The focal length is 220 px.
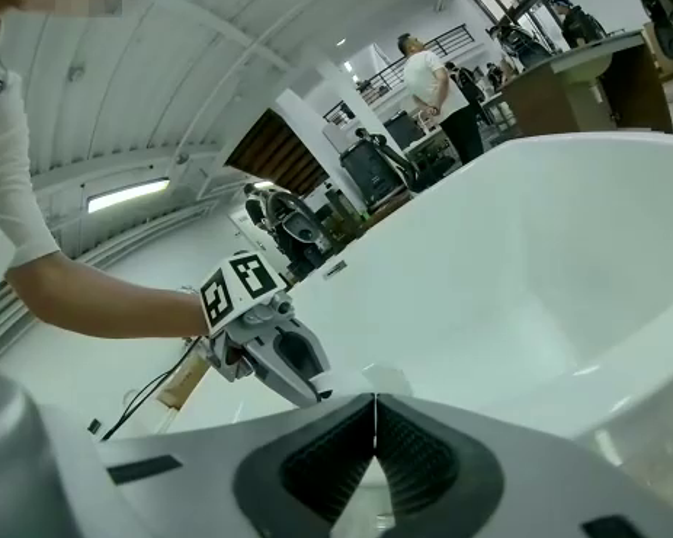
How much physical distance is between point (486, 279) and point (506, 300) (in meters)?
0.098

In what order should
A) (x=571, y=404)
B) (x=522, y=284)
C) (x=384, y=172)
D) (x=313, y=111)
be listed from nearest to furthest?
(x=571, y=404)
(x=522, y=284)
(x=384, y=172)
(x=313, y=111)

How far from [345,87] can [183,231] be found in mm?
3535

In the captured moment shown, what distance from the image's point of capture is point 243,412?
836mm

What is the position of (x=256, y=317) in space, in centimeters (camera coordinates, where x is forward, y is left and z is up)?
(25.4, 9.4, -5.5)

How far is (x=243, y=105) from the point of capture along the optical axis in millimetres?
2718

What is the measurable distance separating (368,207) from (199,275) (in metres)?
3.051

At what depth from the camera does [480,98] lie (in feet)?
9.364

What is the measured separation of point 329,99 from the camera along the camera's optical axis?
6859 millimetres

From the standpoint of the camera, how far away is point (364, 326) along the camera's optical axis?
801 millimetres

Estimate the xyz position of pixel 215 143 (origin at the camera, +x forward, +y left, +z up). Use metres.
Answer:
(3.136, 1.938, 1.948)

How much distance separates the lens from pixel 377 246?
70.7cm

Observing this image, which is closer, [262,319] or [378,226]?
[262,319]

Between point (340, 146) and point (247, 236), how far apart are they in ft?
9.219

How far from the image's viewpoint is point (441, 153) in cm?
236.7

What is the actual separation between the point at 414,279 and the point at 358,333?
0.307 metres

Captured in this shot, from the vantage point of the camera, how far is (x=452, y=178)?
1.860 feet

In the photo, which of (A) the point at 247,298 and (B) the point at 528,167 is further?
(B) the point at 528,167

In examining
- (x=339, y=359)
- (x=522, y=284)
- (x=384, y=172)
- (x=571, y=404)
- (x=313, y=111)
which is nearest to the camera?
(x=571, y=404)

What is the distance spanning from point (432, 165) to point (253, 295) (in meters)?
2.390

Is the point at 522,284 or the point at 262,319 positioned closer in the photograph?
the point at 262,319

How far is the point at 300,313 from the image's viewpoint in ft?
2.958

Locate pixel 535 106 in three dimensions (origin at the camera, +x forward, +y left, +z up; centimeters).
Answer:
(63.4, -86.3, 78.4)
